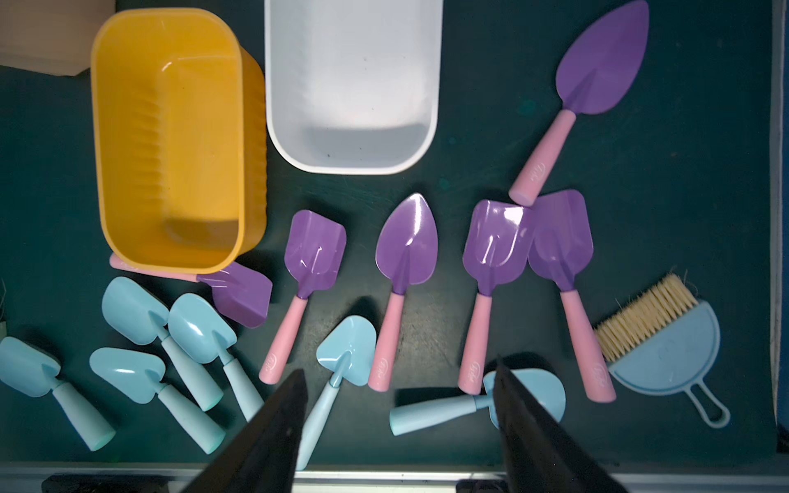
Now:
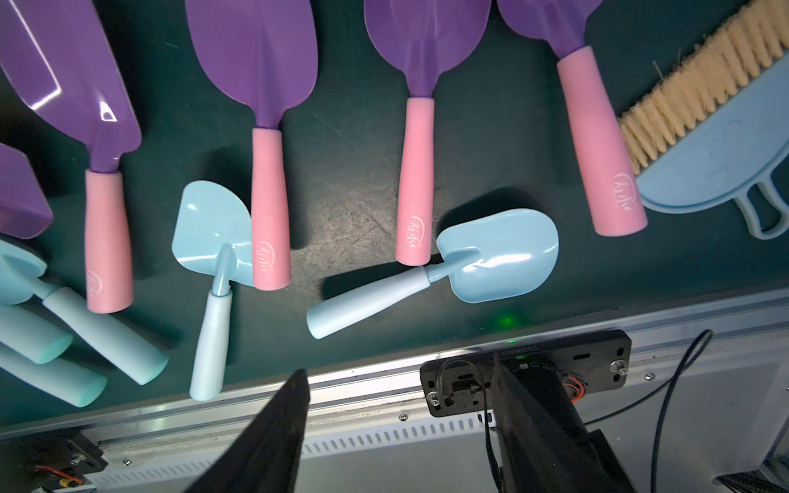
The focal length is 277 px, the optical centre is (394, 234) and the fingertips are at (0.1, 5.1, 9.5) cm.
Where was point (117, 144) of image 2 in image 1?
[316, 285]
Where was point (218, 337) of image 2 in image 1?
[322, 418]
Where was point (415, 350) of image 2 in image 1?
[454, 465]
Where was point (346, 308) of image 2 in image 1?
[416, 415]
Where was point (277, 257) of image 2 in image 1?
[388, 370]
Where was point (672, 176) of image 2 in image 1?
[637, 367]
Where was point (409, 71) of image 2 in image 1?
[480, 281]
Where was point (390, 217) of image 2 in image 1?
[454, 355]
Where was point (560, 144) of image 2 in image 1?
[563, 333]
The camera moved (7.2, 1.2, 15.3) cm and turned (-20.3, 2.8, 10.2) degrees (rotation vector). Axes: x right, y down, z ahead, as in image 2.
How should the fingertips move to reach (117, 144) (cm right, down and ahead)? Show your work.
Match in image 1: (316, 285)
Lens distortion: small
With the camera's turn undone = (316, 285) rotated by (20.3, -2.8, -10.2) degrees = (304, 201)
Parallax in x = 304 - 117 = 187 px
Pixels from centre = 304 - 394 = -90 px
Depth = (focal length * move right - pixels from centre * move ahead) / parallax = (277 * 7.2 - (-90) * 15.3) / 187 = (1994.4 - (-1377)) / 187 = 3371.4 / 187 = 18.0 cm
Right of the camera ~ -18.1 cm
Down from the camera ~ -5.4 cm
From the fingertips = (right, down, depth) - fingertips = (-18.1, -5.4, 18.0) - (0.1, 5.1, 9.5) = (-18.2, -10.5, 8.5) cm
Between the fingers? no
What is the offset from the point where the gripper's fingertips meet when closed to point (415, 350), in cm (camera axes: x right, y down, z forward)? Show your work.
Match in image 1: (454, 465)
Lens distortion: small
With the camera's turn undone = (454, 465) rotated by (20.3, -2.8, -10.2) degrees = (455, 322)
Parallax in x = 455 - 415 = 40 px
Pixels from centre = 455 - 394 = 61 px
Depth = (focal length * move right - pixels from centre * move ahead) / parallax = (277 * 7.2 - 61 * 15.3) / 40 = (1994.4 - 933.3) / 40 = 1061.1 / 40 = 26.5 cm
Right of the camera ~ 2.0 cm
Down from the camera ~ 10.4 cm
From the fingertips = (right, down, depth) - fingertips = (2.0, 10.4, 26.5) - (0.1, 5.1, 9.5) = (1.9, 5.3, 17.0) cm
Between the fingers? no
